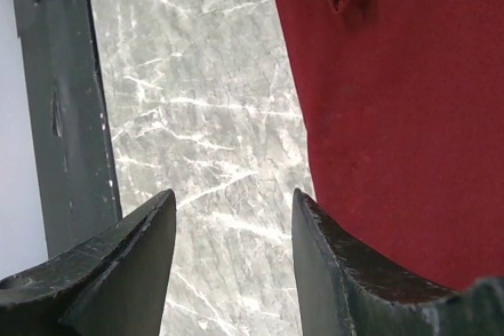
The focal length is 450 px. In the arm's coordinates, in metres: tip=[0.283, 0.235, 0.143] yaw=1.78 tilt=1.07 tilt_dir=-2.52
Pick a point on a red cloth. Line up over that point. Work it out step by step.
Red cloth: pixel (440, 0)
Where the gripper would land: (375, 190)
Gap right in the picture ~ 0.037 m
Gap up in the picture ~ 0.099 m
Picture right, in the arm's axes = (cos(yaw), sin(yaw)) = (cos(1.78), sin(1.78)) = (-0.208, 0.978)
Picture up, in the arm's axes = (-sin(yaw), cos(yaw)) = (-0.978, -0.208)
Move = gap right * picture right + gap up * picture up = 0.037 * (-0.208, 0.978) + 0.099 * (-0.978, -0.208) = (-0.105, 0.016) m
Goal = tip + move = (0.283, 0.235) + (-0.105, 0.016) = (0.178, 0.251) m
Distance to move = sqrt((-0.105)**2 + 0.016**2) = 0.106 m
Lined up already (within 0.02 m)? 0.106 >= 0.02, so no
